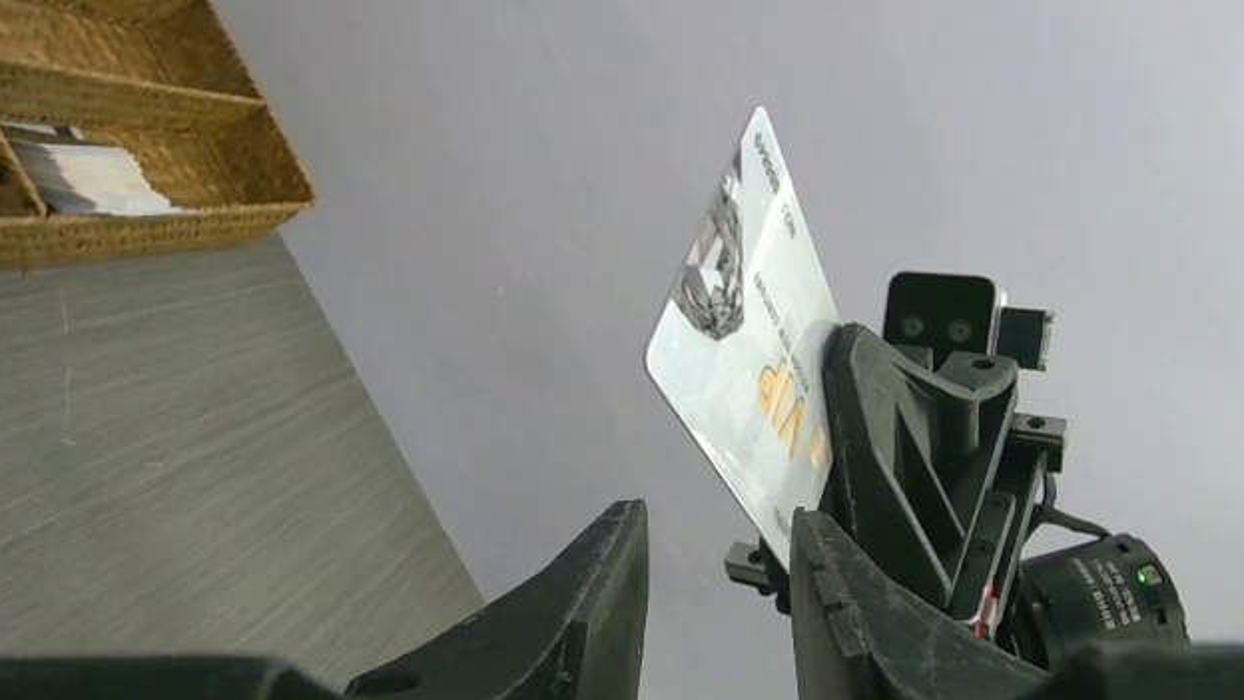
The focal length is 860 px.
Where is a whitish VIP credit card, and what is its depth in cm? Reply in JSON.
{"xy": [750, 320], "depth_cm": 15.0}
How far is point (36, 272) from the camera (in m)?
0.460
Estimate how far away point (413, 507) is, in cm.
71.4
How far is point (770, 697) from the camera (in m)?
0.804
